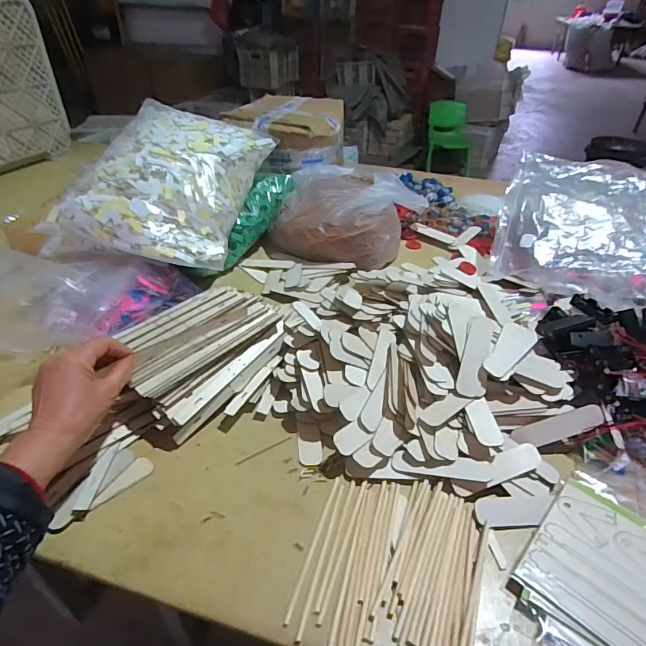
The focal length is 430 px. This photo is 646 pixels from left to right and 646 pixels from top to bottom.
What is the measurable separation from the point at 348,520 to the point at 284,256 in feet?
1.78

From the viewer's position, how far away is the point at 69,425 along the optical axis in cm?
38.6

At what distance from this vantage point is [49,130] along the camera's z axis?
1.23m

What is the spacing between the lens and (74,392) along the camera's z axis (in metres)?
0.40

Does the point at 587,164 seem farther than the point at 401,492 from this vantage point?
Yes

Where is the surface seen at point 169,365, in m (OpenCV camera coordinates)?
(-0.182, 0.050, 0.507)

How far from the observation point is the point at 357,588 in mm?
383

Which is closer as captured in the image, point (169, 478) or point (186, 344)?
point (169, 478)

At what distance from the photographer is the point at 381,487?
18.22 inches

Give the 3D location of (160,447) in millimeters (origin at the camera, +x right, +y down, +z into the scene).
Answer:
(-190, 145, 496)

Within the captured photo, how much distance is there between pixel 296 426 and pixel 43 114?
123.2 centimetres

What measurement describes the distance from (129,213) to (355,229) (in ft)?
1.21

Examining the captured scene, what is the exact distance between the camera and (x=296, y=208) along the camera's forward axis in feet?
2.63

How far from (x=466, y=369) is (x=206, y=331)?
0.32 meters

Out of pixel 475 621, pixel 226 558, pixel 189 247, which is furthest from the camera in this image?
pixel 189 247

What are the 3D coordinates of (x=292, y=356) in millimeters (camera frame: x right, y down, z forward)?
(-41, 44, 565)

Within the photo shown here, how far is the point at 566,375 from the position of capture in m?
0.52

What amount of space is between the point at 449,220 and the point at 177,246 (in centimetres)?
59.2

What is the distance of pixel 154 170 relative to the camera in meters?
0.66

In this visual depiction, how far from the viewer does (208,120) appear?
2.476 feet

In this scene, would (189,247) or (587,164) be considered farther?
(587,164)

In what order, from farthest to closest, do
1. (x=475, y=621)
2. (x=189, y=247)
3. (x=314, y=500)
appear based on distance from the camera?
(x=189, y=247) > (x=314, y=500) > (x=475, y=621)

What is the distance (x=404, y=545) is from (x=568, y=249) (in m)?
0.55
